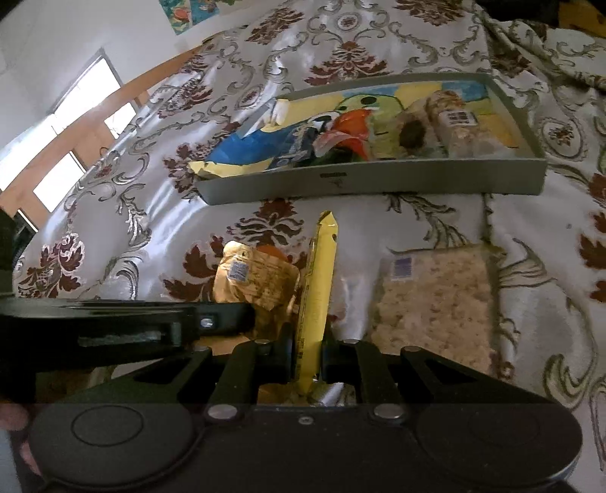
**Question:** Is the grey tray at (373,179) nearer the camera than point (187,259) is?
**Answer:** Yes.

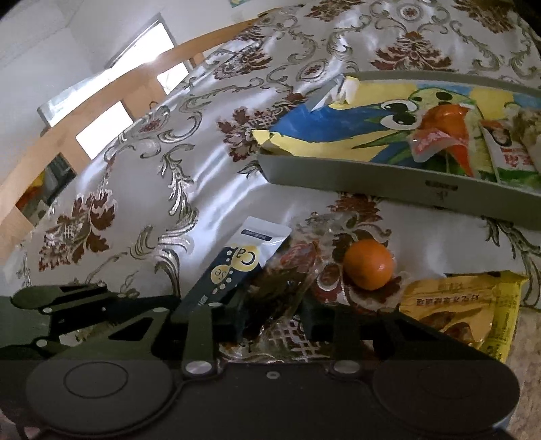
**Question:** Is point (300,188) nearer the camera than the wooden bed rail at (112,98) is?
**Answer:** Yes.

